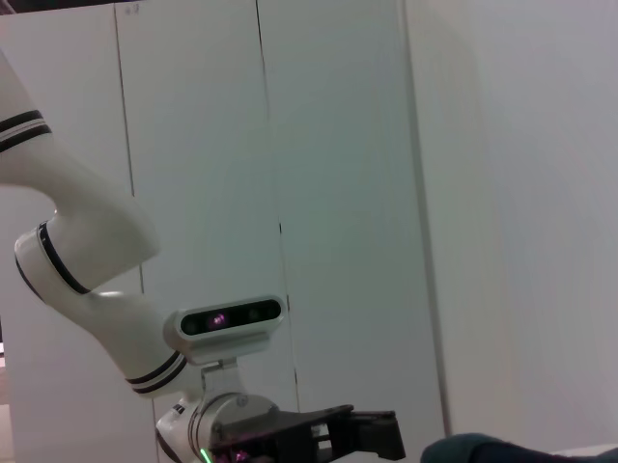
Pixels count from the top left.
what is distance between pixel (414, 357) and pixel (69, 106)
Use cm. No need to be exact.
About 102 cm

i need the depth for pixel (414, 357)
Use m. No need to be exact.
About 1.44 m

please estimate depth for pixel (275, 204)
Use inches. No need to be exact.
About 56 in

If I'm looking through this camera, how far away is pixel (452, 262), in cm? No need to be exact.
About 129 cm

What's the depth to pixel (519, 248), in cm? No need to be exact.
About 99 cm

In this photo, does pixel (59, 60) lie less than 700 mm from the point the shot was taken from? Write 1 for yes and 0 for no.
0

